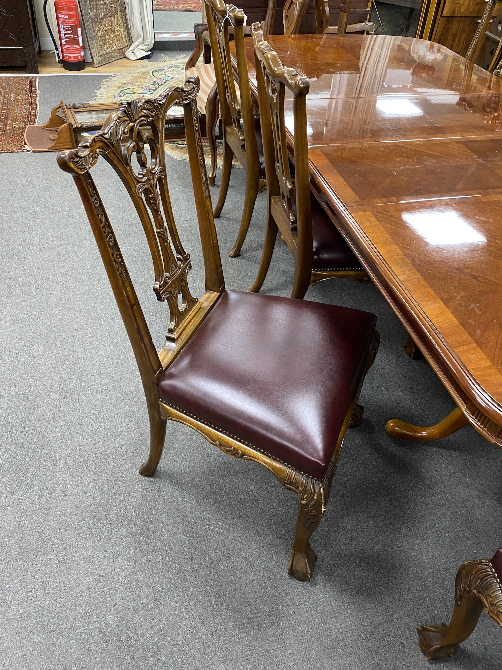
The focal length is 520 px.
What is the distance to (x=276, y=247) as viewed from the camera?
2349mm

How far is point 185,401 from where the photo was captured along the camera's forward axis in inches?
45.9

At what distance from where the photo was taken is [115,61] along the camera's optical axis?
414 centimetres

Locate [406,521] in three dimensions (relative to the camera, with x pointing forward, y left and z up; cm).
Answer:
(140, -42, -50)

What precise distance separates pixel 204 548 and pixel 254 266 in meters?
1.25

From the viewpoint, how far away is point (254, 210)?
8.58ft

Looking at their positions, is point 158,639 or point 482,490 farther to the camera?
point 482,490

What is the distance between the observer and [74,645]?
1.15m

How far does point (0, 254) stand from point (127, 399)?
1025 millimetres

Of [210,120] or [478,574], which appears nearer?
[478,574]

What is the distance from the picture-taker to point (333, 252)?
1.59 m

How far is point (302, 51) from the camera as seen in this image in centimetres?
225

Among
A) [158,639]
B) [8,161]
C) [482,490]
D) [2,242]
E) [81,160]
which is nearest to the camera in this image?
[81,160]

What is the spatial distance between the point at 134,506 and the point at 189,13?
4694 millimetres

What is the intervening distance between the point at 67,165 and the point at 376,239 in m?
0.66

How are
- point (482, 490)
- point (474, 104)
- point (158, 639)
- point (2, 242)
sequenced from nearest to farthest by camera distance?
point (158, 639) → point (482, 490) → point (474, 104) → point (2, 242)

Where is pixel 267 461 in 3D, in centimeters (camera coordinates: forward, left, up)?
(111, -3, -27)

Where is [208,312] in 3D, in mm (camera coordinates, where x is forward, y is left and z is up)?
(1319, 108, 58)

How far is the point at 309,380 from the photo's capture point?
3.72ft

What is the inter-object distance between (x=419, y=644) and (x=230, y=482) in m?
0.59

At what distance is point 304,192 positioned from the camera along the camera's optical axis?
1.37 metres

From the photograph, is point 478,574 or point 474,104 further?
point 474,104

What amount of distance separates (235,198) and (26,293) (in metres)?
1.15
